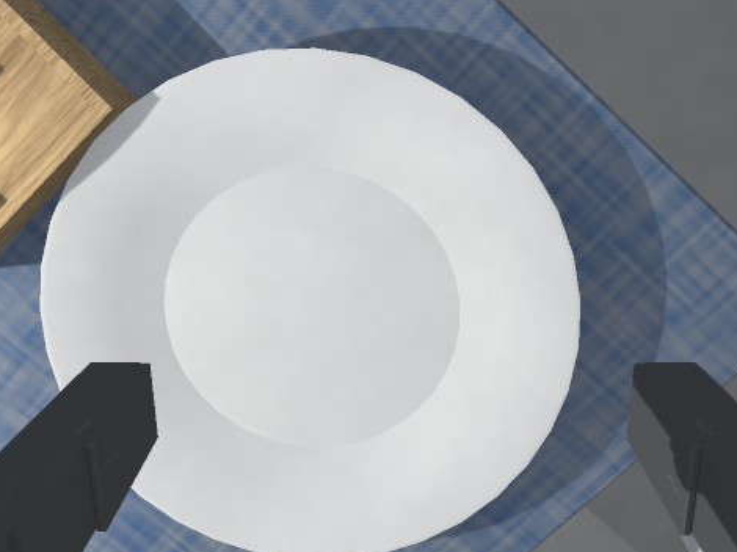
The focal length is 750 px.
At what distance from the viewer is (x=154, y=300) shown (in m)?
0.375

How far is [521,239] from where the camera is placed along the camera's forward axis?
0.344m

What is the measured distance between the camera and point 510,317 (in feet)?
1.181

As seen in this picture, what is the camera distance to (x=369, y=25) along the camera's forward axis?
0.335m

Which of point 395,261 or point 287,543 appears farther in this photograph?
point 287,543

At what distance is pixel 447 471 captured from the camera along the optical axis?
383 mm

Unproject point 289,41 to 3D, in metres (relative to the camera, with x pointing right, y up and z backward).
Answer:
(-0.036, 0.107, -0.339)

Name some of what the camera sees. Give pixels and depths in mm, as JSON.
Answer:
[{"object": "plate", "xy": [317, 300], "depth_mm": 371}]

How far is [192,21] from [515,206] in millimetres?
170

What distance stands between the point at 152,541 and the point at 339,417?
0.439ft

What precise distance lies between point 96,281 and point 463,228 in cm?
17.9

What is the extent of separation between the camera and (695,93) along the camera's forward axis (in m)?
1.045

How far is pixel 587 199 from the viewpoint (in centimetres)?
35.3

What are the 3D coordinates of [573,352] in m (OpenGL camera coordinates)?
(0.096, -0.035, -0.352)

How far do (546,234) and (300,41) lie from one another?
0.467 feet

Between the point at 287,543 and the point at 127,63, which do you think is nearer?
the point at 127,63

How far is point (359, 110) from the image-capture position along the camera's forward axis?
33.2 cm
